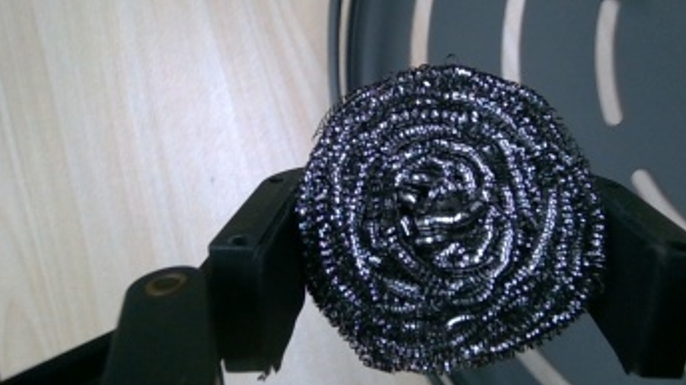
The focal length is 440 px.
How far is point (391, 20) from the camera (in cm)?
19.4
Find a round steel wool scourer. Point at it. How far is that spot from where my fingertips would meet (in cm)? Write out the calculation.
Where the fingertips would meet: pixel (428, 190), depth ≈ 11.2 cm
Round steel wool scourer: pixel (449, 206), depth ≈ 7.1 cm
Forward = object depth - fingertip depth = 7.1 - 11.2 = -4.1 cm
Right of the fingertips ≈ 0.0 cm
Down from the fingertips ≈ 0.0 cm
Distance = sqrt(forward^2 + right^2 + down^2) = sqrt((-4.1)^2 + 0.0^2 + 0.0^2) = 4.1 cm
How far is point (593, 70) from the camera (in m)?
0.19
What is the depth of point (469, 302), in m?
0.07
